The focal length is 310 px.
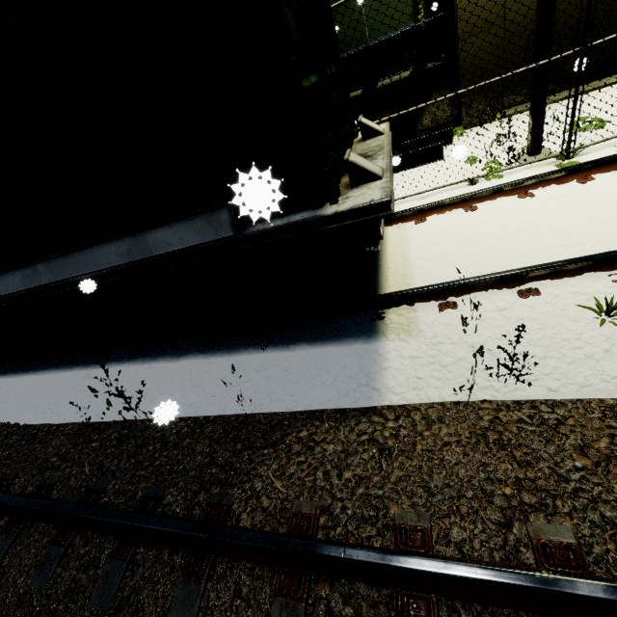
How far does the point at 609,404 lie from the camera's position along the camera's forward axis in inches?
85.7

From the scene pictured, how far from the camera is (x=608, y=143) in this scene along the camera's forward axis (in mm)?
5117

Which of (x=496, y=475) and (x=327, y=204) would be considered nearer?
(x=496, y=475)

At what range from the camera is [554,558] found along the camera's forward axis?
1.57m

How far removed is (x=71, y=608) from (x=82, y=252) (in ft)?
10.3

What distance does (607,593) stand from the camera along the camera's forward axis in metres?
1.33

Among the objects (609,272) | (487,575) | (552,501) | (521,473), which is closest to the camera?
(487,575)

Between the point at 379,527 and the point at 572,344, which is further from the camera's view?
the point at 572,344

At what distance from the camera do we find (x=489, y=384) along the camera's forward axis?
99.3 inches

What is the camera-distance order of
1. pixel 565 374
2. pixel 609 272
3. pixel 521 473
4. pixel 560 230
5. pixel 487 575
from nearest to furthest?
pixel 487 575, pixel 521 473, pixel 565 374, pixel 609 272, pixel 560 230

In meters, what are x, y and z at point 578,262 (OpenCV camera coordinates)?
(2.50, -0.42, 2.85)

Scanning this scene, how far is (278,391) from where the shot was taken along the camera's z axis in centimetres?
320

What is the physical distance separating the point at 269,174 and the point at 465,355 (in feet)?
7.96

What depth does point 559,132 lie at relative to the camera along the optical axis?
20.1ft

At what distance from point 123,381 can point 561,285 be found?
5.19m

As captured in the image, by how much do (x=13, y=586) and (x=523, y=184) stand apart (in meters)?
7.03

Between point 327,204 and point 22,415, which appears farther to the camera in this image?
point 22,415

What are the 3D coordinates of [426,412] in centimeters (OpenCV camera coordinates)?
(98, 86, 257)

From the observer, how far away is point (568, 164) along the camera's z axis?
432cm

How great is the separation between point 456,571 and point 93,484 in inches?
125

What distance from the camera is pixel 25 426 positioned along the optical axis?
14.1 feet

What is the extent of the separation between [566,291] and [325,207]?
7.68ft

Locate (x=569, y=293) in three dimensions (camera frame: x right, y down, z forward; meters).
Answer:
(2.37, -0.14, 2.80)
